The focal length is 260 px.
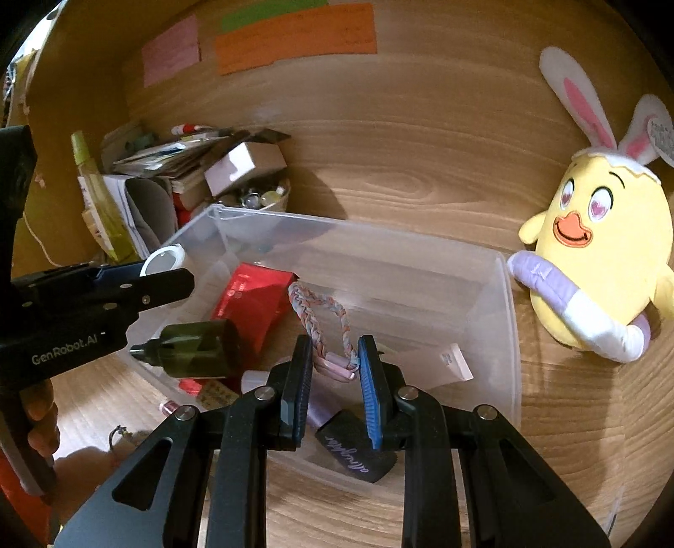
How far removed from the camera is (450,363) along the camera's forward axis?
0.468ft

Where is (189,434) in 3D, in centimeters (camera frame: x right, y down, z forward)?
(-3.9, 4.2, 5.4)

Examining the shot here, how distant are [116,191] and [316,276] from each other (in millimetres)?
264

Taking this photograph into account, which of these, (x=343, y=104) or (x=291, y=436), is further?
(x=343, y=104)

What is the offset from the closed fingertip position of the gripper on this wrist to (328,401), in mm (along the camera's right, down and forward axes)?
(-3, 29, 3)

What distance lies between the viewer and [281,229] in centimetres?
21.4

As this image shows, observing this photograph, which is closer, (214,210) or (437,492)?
(437,492)

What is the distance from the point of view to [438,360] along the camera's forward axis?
146 millimetres

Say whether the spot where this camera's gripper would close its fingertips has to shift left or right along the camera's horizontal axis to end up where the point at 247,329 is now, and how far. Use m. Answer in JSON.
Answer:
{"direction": "left", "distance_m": 0.066}

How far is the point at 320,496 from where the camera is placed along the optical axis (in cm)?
11.8

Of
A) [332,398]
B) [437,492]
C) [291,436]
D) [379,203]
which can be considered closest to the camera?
[437,492]

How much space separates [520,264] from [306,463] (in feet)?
0.677

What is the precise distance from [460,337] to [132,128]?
0.573 m

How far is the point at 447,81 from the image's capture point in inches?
7.11

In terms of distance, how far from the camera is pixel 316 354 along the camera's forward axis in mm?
125

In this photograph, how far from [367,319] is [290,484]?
0.143m

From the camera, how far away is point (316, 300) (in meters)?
0.154

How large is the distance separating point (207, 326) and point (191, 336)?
0.013m

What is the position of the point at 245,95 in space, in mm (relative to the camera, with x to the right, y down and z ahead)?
(-111, -235, 256)

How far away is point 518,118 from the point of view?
0.564 feet

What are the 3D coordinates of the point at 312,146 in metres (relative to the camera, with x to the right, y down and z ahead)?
(-0.023, -0.160, 0.282)

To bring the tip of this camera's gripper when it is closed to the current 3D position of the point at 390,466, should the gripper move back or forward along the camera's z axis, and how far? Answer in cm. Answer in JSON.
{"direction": "back", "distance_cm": 1.9}

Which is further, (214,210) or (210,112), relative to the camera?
(210,112)

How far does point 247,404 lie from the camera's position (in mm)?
69

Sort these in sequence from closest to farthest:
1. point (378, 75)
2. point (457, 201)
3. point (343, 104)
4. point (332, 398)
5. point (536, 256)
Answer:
point (332, 398), point (536, 256), point (378, 75), point (343, 104), point (457, 201)

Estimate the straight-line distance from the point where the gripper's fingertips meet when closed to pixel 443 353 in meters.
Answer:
0.073

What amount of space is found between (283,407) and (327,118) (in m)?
0.286
